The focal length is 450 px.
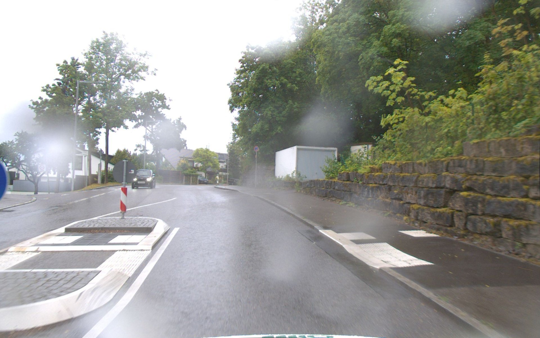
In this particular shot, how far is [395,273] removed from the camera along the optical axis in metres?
6.26

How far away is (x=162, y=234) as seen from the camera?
9.60m

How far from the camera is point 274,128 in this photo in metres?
35.9

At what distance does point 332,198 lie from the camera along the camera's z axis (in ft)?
59.7

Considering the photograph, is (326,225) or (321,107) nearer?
(326,225)

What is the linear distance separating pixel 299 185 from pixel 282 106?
13.0 metres

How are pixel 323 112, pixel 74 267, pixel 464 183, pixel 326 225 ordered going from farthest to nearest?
pixel 323 112
pixel 326 225
pixel 464 183
pixel 74 267

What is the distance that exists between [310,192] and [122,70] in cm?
3142

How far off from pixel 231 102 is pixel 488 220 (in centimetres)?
3239

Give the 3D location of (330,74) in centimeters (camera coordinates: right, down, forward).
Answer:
(288, -452, 2339)

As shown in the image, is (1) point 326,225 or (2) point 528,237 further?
(1) point 326,225

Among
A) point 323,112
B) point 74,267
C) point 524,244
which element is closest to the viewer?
point 74,267

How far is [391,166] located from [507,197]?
6.02 metres

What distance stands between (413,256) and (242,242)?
10.9 feet

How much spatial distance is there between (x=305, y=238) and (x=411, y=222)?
3241 mm

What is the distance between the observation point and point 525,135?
8245mm

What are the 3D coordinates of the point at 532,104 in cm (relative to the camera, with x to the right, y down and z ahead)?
(530, -122, 934)

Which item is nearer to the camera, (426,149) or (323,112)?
(426,149)

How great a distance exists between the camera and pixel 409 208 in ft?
39.5

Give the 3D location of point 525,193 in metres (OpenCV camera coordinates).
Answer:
(4.34, 0.45, 7.85)

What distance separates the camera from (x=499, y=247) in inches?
307

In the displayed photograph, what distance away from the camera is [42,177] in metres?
4.84

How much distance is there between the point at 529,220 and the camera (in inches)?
294
